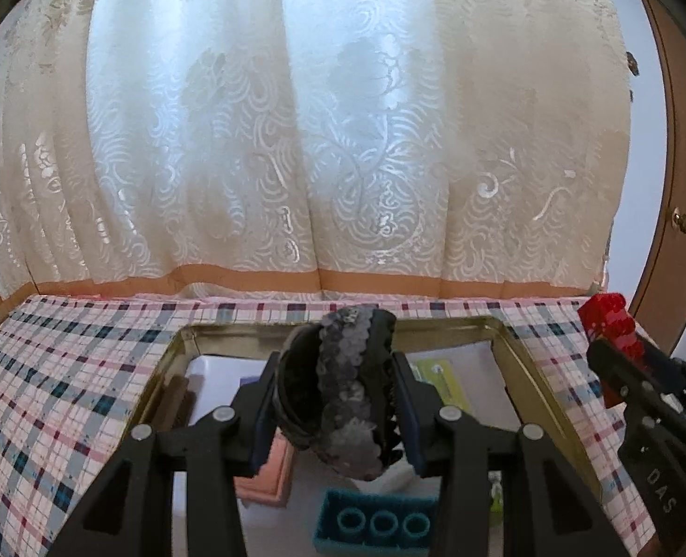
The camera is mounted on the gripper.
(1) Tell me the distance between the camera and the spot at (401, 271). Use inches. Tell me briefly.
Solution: About 13.5 inches from the camera.
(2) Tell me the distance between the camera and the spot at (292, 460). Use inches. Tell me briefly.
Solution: About 5.1 inches from the camera.
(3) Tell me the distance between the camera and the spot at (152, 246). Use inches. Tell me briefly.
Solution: About 12.1 inches from the camera.
